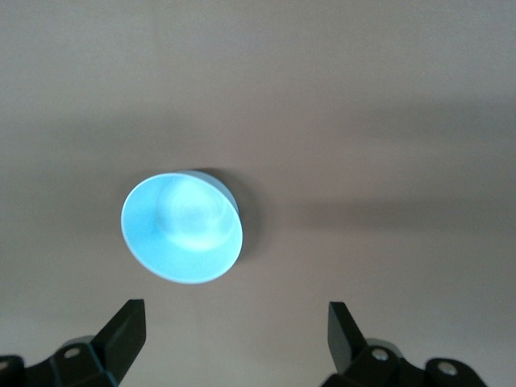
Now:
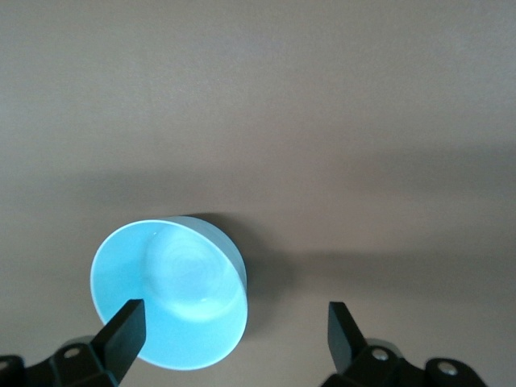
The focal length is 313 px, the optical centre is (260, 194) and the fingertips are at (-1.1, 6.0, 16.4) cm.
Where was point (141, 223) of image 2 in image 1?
[157, 177]
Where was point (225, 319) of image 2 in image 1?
[222, 249]
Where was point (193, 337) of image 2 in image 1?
[195, 261]
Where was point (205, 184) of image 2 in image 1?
[207, 144]
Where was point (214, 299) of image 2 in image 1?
[213, 233]
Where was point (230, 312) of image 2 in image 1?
[227, 243]
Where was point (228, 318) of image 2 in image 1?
[225, 248]
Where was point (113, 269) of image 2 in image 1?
[135, 211]
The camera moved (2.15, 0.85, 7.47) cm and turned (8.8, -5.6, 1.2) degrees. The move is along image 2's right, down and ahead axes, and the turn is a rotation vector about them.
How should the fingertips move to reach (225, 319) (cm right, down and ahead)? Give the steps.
Match in image 1: (222, 249)
Lens distortion: small
With the camera's turn undone = (222, 249) rotated by (-8.8, 5.6, -1.2) degrees = (254, 300)
Shift in x = 254 - 225 = 29 px
Pixels from centre = 254 - 260 = -6 px
Depth = (focal length * move right - pixels from centre * move ahead) / shift = (313 * 2.15 - (-6) * 7.47) / 29 = (672.95 - (-44.82)) / 29 = 717.77 / 29 = 24.8 cm
Right of the camera = (x - centre x) * depth / focal length = (225 - 260) * 24.8 / 313 = -2.8 cm
Down from the camera = (y - centre y) * depth / focal length = (319 - 194) * 24.8 / 313 = 9.9 cm
Offset = (right, down, depth) - fingertips = (-2.8, 9.9, 24.8) - (-1.1, 6.0, 16.4) = (-1.7, 3.9, 8.4) cm
Is that point where the fingertips would close? no
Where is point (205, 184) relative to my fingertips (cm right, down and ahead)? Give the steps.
Match in image 1: (207, 144)
Lens distortion: small
With the camera's turn undone = (207, 144) rotated by (-8.8, 5.6, -1.2) degrees = (238, 194)
Shift in x = 238 - 205 = 33 px
Pixels from centre = 238 - 260 = -22 px
Depth = (focal length * move right - pixels from centre * move ahead) / shift = (313 * 2.15 - (-22) * 7.47) / 33 = (672.95 - (-164.34)) / 33 = 837.29 / 33 = 25.4 cm
Right of the camera = (x - centre x) * depth / focal length = (205 - 260) * 25.4 / 313 = -4.5 cm
Down from the camera = (y - centre y) * depth / focal length = (184 - 194) * 25.4 / 313 = -0.8 cm
Offset = (right, down, depth) - fingertips = (-4.5, -0.8, 25.4) - (-1.1, 6.0, 16.4) = (-3.4, -6.8, 9.0) cm
Is that point where the fingertips would close? no
